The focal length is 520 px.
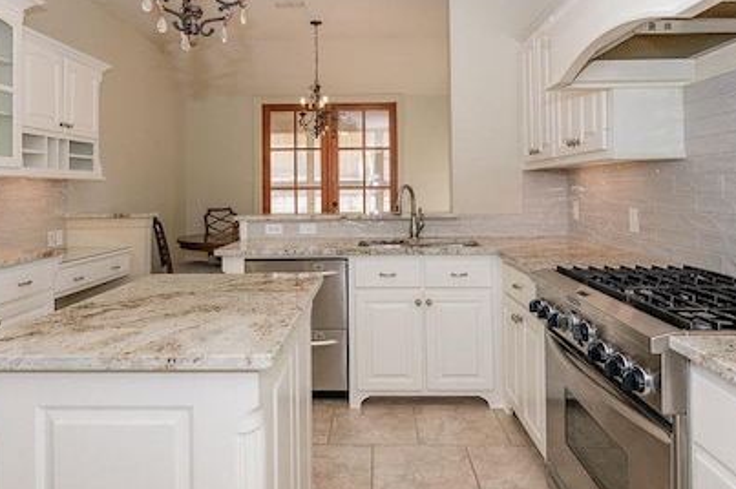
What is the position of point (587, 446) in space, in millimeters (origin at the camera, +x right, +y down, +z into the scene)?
(725, 659, 1821)

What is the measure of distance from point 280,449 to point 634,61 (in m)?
1.93

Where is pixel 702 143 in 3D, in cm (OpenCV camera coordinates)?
(134, -42, 210)

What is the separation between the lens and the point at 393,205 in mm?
7019

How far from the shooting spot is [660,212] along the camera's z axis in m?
2.42

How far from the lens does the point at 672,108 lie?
2.19 m

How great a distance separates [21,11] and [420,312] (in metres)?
2.90

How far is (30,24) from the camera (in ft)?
11.5

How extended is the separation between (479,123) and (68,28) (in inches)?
128

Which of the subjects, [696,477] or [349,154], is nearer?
[696,477]

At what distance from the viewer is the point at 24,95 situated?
117 inches

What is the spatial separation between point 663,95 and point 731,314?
1.21 meters

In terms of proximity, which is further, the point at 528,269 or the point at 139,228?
the point at 139,228

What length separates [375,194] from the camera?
7.09 meters

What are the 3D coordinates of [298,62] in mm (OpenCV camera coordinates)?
(-846, -2220, 6081)

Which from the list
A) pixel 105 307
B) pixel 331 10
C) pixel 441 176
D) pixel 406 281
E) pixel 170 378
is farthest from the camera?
pixel 441 176

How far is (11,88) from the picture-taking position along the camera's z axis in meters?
2.82

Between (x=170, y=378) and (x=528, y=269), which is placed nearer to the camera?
(x=170, y=378)

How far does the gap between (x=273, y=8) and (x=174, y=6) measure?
94 centimetres

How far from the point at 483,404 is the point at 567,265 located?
122cm

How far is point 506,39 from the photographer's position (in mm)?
3383

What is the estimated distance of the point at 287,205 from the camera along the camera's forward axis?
7030 mm

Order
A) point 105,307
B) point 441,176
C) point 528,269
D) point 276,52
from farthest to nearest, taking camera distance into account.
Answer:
point 441,176, point 276,52, point 528,269, point 105,307
